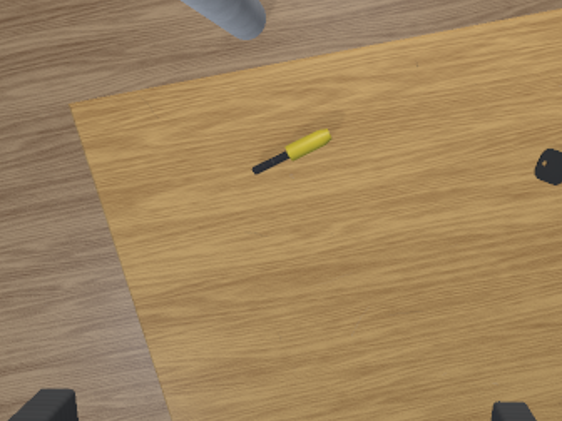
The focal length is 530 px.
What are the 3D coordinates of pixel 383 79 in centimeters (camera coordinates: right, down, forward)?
(7.7, -9.6, 38.9)

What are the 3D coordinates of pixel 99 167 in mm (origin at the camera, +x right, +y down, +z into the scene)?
(-133, -30, 423)

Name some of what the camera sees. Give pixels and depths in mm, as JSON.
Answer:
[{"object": "key", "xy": [559, 169], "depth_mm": 385}, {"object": "plug", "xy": [296, 149], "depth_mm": 393}]

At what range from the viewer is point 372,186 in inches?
15.94

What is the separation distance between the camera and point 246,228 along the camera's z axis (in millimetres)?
421

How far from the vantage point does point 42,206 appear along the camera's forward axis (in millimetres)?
1304

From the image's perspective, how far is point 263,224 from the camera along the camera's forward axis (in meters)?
0.419

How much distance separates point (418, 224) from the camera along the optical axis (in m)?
0.407

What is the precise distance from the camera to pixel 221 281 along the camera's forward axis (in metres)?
0.432

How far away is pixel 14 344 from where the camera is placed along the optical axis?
4.544 ft

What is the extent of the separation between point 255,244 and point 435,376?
0.630 feet

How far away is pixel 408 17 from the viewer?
114.1cm
